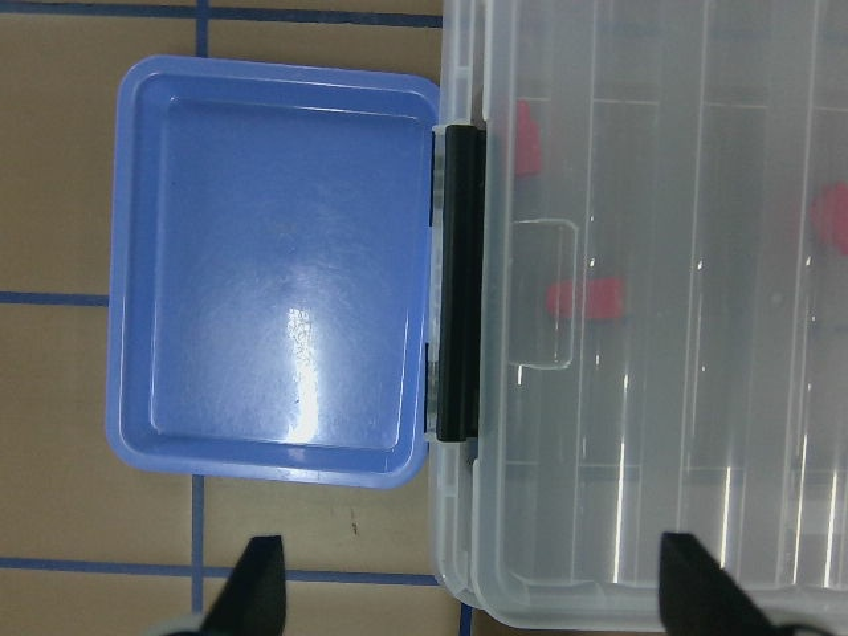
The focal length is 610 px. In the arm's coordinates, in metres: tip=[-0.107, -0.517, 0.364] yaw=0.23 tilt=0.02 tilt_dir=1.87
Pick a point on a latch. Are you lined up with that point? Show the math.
Latch: at (457, 277)
Going straight down, the gripper lands at: (450, 395)
Gap right in the picture ≈ 0.004 m
Gap up in the picture ≈ 0.067 m
Picture right, in the arm's axes = (cos(yaw), sin(yaw)) = (cos(0.23), sin(0.23)) = (0.974, 0.228)
Picture up, in the arm's axes = (-sin(yaw), cos(yaw)) = (-0.228, 0.974)
Move = gap right × picture right + gap up × picture up = 0.004 × (0.974, 0.228) + 0.067 × (-0.228, 0.974) = (-0.011, 0.066) m
New position = tip + move = (-0.107, -0.517) + (-0.011, 0.066) = (-0.118, -0.451) m
Length of the move = √((-0.011)² + 0.066²) = 0.067 m
Lined up (within 0.02 m)? 0.067 ≥ 0.02, so no
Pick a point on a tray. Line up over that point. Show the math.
Tray: at (266, 266)
Going straight down, the gripper lands at: (450, 395)
Gap right in the picture ≈ -0.147 m
Gap up in the picture ≈ 0.074 m
Picture right, in the arm's axes = (cos(yaw), sin(yaw)) = (cos(0.23), sin(0.23)) = (0.974, 0.228)
Picture up, in the arm's axes = (-sin(yaw), cos(yaw)) = (-0.228, 0.974)
Move = gap right × picture right + gap up × picture up = -0.147 × (0.974, 0.228) + 0.074 × (-0.228, 0.974) = (-0.160, 0.039) m
New position = tip + move = (-0.107, -0.517) + (-0.160, 0.039) = (-0.267, -0.478) m
Length of the move = √((-0.160)² + 0.039²) = 0.165 m
Lined up before the move (within 0.02 m)? 0.165 ≥ 0.02, so no
